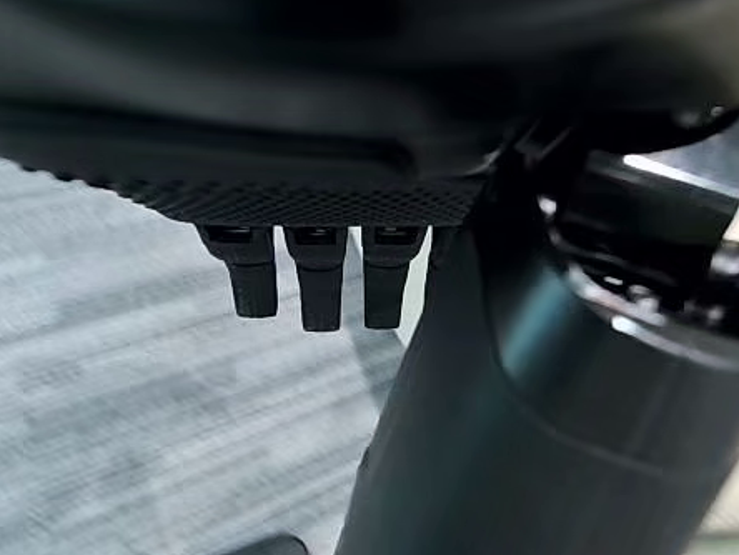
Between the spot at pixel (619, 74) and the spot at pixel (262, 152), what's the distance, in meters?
Approx. 0.040 meters

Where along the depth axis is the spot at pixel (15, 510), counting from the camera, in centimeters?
Approx. 49.4 centimeters

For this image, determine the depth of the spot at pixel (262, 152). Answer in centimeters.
Approx. 6.1 centimeters

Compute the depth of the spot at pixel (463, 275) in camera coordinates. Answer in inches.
Approx. 2.7 inches

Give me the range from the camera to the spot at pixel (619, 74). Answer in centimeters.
Approx. 5.3 centimeters

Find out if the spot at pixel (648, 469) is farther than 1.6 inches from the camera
Yes

